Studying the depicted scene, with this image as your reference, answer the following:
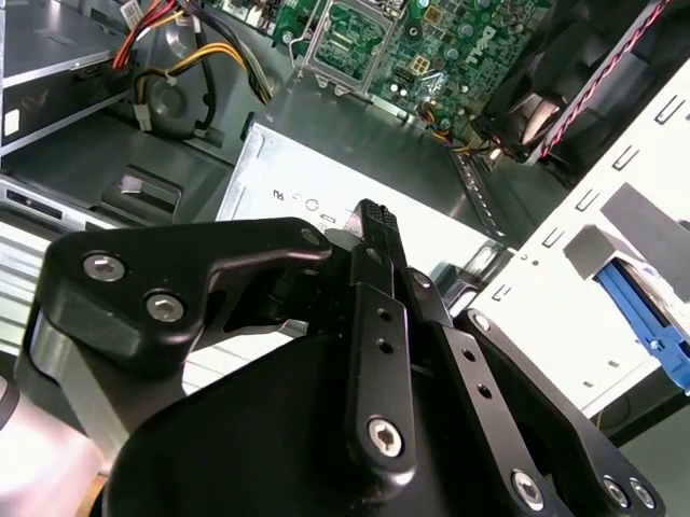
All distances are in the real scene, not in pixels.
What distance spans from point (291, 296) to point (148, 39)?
29.0cm

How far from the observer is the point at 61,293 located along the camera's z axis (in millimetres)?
67

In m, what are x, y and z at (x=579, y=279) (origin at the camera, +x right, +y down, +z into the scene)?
(0.234, 0.023, 0.421)

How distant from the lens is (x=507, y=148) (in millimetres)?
221

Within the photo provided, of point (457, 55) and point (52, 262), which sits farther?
point (457, 55)

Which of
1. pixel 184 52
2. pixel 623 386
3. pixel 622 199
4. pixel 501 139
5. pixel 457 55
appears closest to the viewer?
pixel 501 139

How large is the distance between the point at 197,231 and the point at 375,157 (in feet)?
0.503

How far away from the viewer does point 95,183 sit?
268 mm

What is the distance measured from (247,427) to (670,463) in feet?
7.338

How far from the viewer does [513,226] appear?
0.240 meters

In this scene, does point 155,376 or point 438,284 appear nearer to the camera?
point 155,376

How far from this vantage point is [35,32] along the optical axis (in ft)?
0.803

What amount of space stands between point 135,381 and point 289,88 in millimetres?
223

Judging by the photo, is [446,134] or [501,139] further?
[446,134]

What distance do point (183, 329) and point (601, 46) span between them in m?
0.214

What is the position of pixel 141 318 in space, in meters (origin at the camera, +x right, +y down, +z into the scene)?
(-0.032, 0.010, 0.067)

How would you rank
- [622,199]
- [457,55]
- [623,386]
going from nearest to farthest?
[457,55], [622,199], [623,386]

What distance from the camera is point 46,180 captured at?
0.251 meters

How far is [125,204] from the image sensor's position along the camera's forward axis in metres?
0.221

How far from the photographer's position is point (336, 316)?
0.108 metres

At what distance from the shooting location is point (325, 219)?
0.217 m

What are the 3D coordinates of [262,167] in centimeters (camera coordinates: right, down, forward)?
(-3.9, -4.2, 20.3)

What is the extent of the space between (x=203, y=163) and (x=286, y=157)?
0.560 feet
